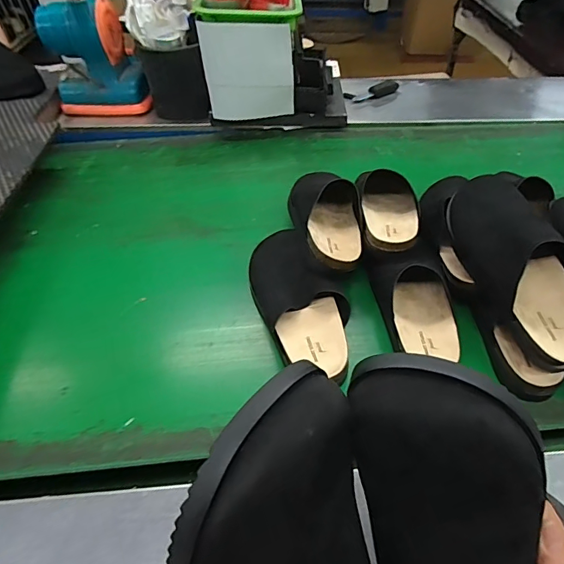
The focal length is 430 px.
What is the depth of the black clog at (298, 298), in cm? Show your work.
Endpoints: (265, 238), (344, 381)
Actual size: about 22.6 cm
Size in pixels = sqrt((344 - 265)^2 + (381 - 238)^2) = 163 px
Depth = focal length * actual size / size in pixels = 430 * 22.6 / 163 = 59.6 cm
